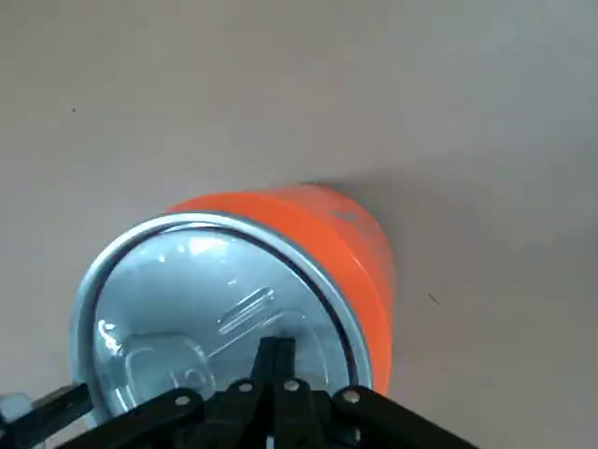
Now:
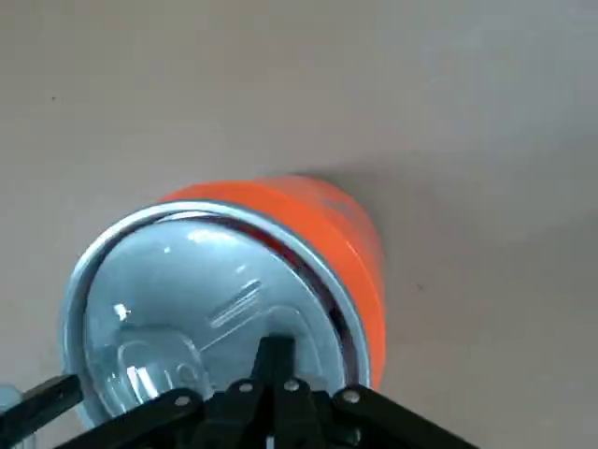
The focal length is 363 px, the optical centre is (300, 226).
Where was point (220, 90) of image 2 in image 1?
[234, 98]
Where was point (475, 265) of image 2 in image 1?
[492, 278]
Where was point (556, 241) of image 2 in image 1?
[580, 255]
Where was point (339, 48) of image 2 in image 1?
[353, 56]
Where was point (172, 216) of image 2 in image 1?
[178, 227]
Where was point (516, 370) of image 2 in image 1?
[537, 390]
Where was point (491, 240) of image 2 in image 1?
[509, 252]
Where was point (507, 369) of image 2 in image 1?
[528, 389]
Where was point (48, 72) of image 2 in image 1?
[68, 83]
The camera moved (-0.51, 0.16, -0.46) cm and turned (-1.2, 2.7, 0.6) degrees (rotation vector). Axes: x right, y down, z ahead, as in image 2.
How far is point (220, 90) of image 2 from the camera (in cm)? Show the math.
In image 1: (234, 98)
Lens distortion: small
Without the rotation = (234, 98) rotated by (1.2, -2.7, -0.6) degrees = (214, 89)
Parallax in x = 214 − 220 = -6 px, too small to triangulate
Depth ≈ 37.0 cm
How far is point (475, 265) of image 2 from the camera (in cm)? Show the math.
In image 1: (492, 278)
Lens distortion: small
Without the rotation = (492, 278) rotated by (1.2, -2.7, -0.6) degrees = (471, 267)
Parallax in x = 471 − 475 = -4 px, too small to triangulate
Depth ≈ 34.3 cm
